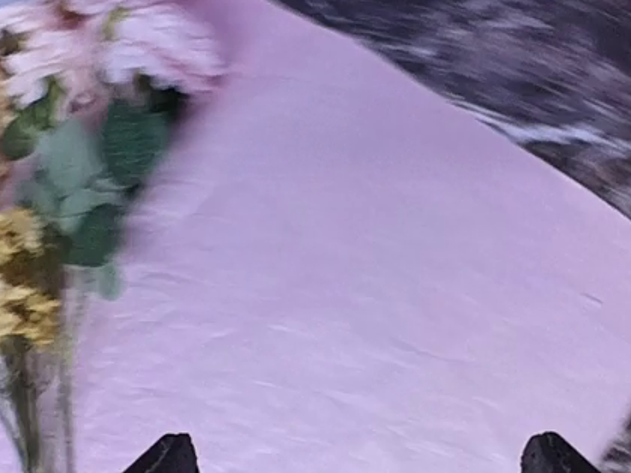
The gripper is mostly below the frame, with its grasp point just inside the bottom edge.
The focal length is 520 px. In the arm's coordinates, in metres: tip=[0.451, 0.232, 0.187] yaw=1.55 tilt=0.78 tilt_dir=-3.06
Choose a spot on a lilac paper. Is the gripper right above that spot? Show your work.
Lilac paper: pixel (374, 298)
Going straight down, the gripper lands at: (397, 405)
Gap right in the picture ≈ -0.011 m
Gap up in the picture ≈ 0.059 m
Picture right, in the arm's axes = (cos(yaw), sin(yaw)) = (cos(1.55), sin(1.55)) = (0.021, 1.000)
Picture up, in the arm's axes = (-sin(yaw), cos(yaw)) = (-1.000, 0.021)
Move = gap right × picture right + gap up × picture up = -0.011 × (0.021, 1.000) + 0.059 × (-1.000, 0.021) = (-0.059, -0.010) m
Target = tip + move = (0.451, 0.232) + (-0.059, -0.010) = (0.392, 0.222) m
Distance to move = √((-0.059)² + (-0.010)²) = 0.060 m
Lined up (within 0.02 m)? 0.060 ≥ 0.02, so no
